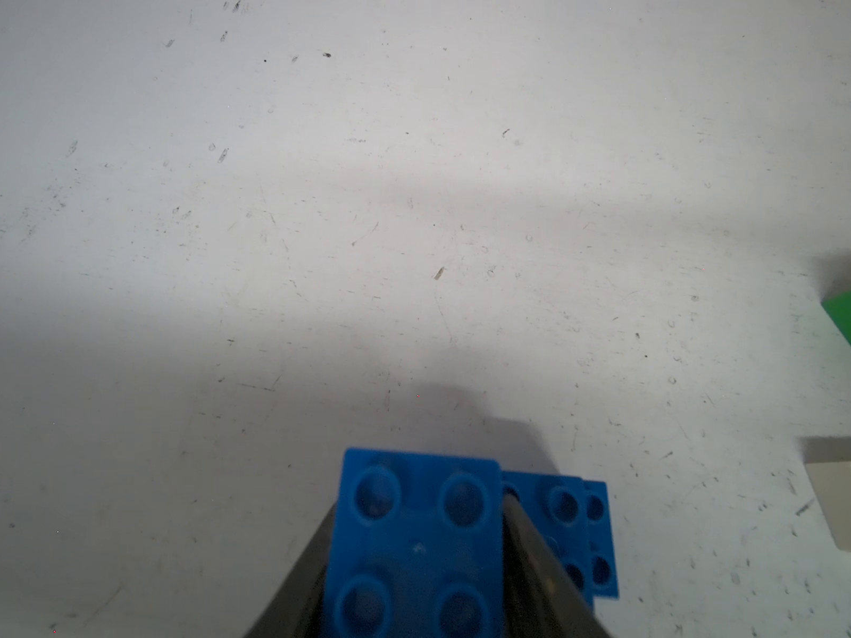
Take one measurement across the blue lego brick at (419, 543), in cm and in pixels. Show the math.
True size ≈ 3.1 cm
Edges: (332, 543), (501, 543)
Size in pixels = 501 - 332 = 169 px
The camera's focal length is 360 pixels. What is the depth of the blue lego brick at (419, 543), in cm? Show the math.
Depth = focal length * true size / size in pixels = 360 * 3.1 / 169 = 6.6 cm
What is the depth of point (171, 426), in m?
0.164
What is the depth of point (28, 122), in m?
0.238
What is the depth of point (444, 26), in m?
0.281
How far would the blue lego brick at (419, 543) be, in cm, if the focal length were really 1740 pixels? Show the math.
Depth = focal length * true size / size in pixels = 1740 * 3.1 / 169 = 31.9 cm
